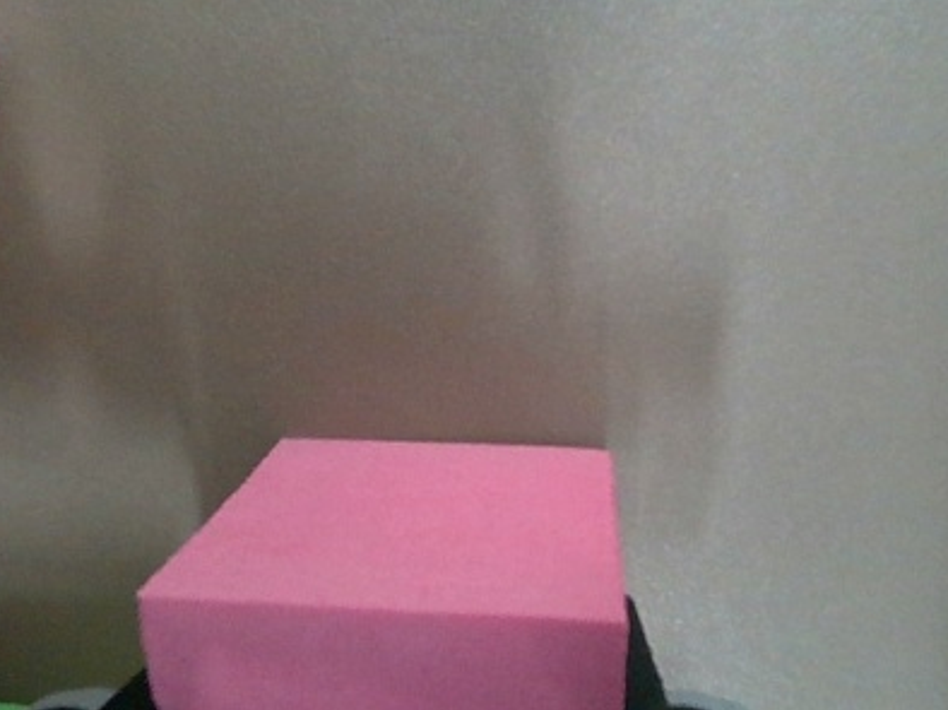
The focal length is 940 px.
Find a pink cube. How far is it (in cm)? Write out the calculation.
Position in the image: (383, 641)
Endpoints: (150, 661), (624, 661)
Span in pixels = 624 - 150 = 474 px
Actual span ~ 5.8 cm
Distance = focal length * actual span / span in pixels = 940 * 5.8 / 474 = 11.5 cm
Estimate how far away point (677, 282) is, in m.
0.160
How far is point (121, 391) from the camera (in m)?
0.168
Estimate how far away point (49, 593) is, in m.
0.177
